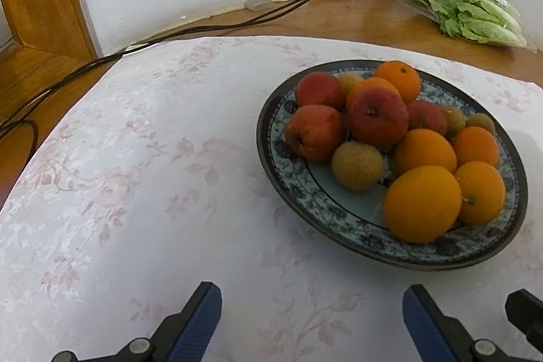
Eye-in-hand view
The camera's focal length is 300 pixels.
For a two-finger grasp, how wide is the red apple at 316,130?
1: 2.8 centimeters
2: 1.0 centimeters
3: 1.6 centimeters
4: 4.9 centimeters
1
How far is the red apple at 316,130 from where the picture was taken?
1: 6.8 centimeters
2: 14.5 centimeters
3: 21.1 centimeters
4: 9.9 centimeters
2
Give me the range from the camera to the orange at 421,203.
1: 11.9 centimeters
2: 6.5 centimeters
1
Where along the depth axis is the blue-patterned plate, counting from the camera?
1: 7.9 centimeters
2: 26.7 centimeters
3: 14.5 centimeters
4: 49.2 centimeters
3
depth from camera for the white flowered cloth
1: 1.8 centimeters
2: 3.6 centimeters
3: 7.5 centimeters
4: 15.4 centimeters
4
